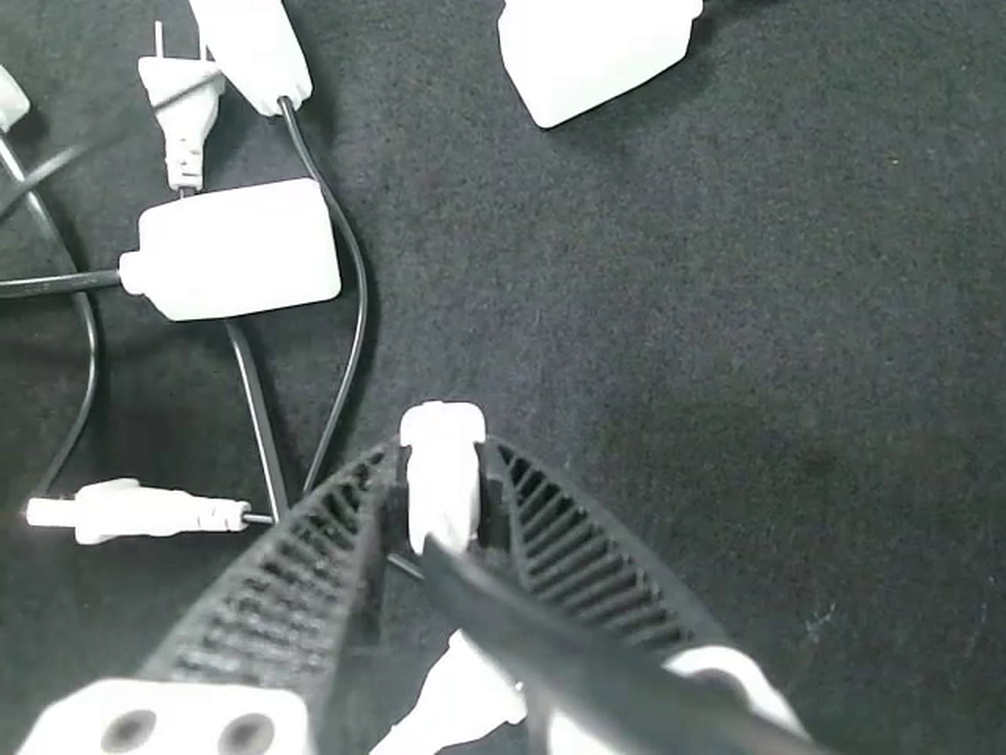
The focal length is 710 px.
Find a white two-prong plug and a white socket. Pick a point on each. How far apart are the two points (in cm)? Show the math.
White two-prong plug: at (444, 466), depth: about 12.3 cm
White socket: at (236, 247), depth: about 18.8 cm
Offset in the image plane: about 7.6 cm
Depth offset = 18.8 - 12.3 = 6.5 cm
Distance = sqrt(offset in the image plane^2 + depth offset^2) = sqrt(7.6^2 + 6.5^2) = 10.0 cm
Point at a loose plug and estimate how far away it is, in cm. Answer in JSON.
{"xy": [176, 104], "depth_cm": 21.7}
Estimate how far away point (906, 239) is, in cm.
18.7
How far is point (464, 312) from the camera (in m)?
0.199
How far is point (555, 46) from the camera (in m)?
0.191
